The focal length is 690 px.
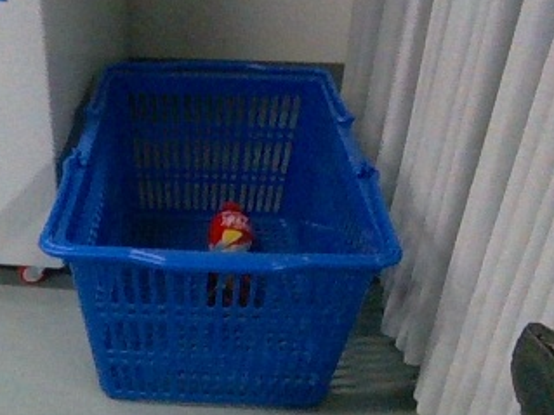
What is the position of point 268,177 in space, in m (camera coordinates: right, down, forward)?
(-0.016, -0.045, 1.053)

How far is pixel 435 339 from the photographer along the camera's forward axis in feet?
2.544

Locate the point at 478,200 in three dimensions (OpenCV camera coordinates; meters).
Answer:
(0.180, -0.007, 0.663)

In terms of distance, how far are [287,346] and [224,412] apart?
114mm

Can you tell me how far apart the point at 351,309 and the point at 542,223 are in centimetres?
21.9

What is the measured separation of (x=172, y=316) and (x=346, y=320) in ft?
0.588

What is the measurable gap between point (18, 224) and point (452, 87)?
54.7cm

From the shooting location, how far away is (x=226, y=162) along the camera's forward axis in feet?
3.397

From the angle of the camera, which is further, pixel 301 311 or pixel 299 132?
pixel 299 132

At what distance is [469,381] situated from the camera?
0.702m

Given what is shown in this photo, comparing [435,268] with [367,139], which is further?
[367,139]

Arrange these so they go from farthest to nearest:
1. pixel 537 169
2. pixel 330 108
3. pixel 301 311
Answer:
pixel 330 108
pixel 301 311
pixel 537 169

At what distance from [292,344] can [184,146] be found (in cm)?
38.2

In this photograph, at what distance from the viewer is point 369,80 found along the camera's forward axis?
98.1 cm

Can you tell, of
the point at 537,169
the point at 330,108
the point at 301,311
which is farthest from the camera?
the point at 330,108

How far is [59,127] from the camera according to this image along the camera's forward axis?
0.819 m

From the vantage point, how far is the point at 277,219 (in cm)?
107.4

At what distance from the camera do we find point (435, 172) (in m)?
0.757

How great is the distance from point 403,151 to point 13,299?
0.523 m

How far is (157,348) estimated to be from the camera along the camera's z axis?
75.4 cm

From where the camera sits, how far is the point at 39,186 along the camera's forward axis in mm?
834

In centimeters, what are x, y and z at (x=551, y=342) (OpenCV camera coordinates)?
(3.7, 1.8, 10.0)
